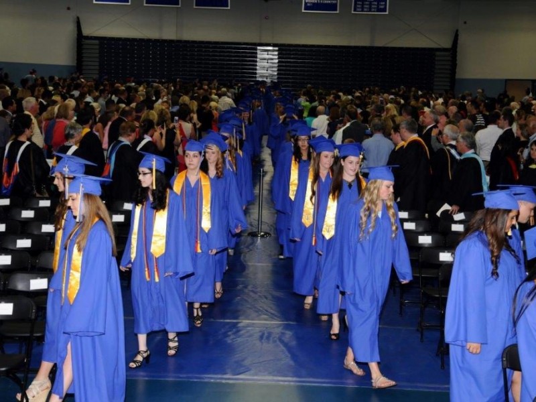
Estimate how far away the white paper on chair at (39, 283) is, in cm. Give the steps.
Edges: (29, 284), (47, 284)
True size ≈ 15.3 cm
Size in the image = 47 - 29 = 18 px
Focal length ≈ 770 px
Depth = focal length × true size / size in the image = 770 × 15.3 / 18 = 654.5 cm
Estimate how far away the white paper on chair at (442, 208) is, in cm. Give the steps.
Edges: (437, 216), (449, 204)
True size ≈ 20.9 cm
Size in the image = √((449 - 437)² + (216 - 204)²) = 17 px
Depth = focal length × true size / size in the image = 770 × 20.9 / 17 = 946.6 cm
